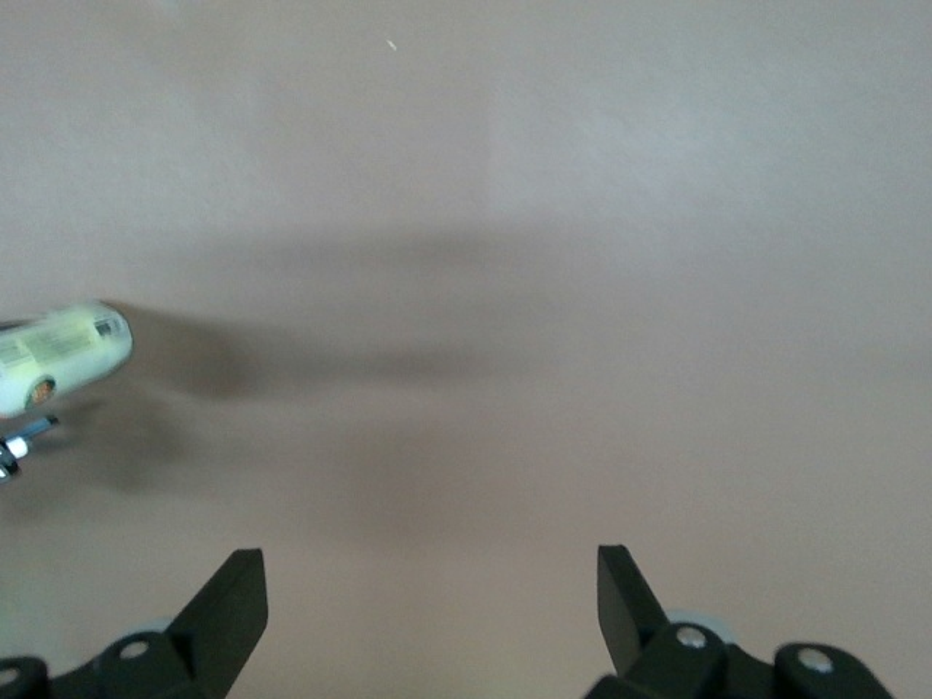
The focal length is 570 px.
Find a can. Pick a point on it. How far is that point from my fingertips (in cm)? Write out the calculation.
Where the fingertips would meet: pixel (432, 557), depth ≈ 16.4 cm
Can: pixel (58, 357), depth ≈ 46.4 cm
Ahead = object depth − fingertip depth = 46.4 − 16.4 = 30.0 cm
Right of the fingertips ≈ -33.0 cm
Down from the fingertips ≈ -5.5 cm
Straight-line distance = √(ahead² + right² + down²) = √(30.0² + (-33.0)² + (-5.5)²) = 44.9 cm
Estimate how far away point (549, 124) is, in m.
0.457
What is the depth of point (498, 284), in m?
0.497
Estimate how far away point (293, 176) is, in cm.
49.6
